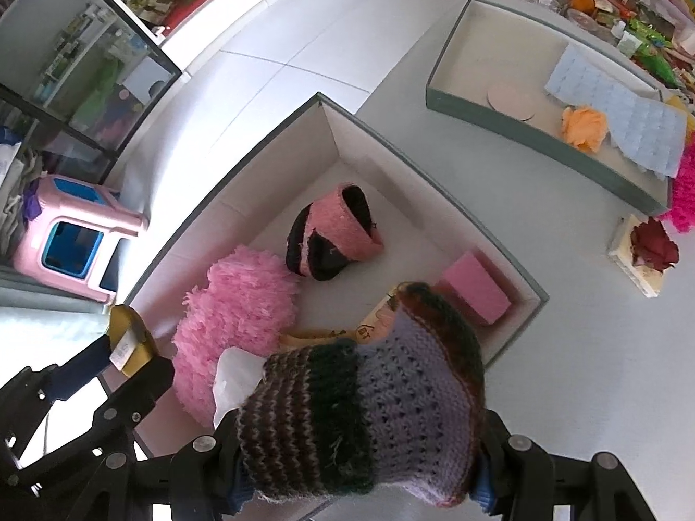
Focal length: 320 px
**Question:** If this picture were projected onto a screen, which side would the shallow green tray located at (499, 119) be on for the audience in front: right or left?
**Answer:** Right.

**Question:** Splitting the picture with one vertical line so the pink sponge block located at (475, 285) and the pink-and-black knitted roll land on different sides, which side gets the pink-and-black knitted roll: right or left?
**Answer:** Left.

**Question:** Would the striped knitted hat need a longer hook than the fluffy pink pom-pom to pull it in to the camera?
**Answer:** No.

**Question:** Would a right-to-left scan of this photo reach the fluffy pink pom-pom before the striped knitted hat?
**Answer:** No.

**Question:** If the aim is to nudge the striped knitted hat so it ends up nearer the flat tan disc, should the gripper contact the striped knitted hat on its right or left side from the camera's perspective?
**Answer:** Left.

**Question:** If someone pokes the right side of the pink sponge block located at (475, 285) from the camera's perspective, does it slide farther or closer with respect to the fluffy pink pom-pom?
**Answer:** Closer.

